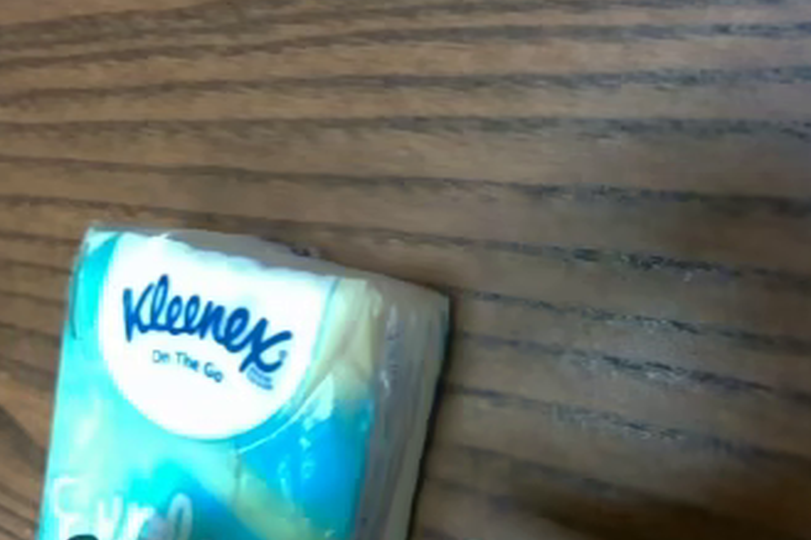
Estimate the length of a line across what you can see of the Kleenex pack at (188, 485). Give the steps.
True size ≈ 5.4 cm
Endpoints: (48, 465), (409, 518)
Size in the image = √((409 − 48)² + (518 − 465)²) = 365 px
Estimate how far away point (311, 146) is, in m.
0.130
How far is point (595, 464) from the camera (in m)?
0.108
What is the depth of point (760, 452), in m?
0.099
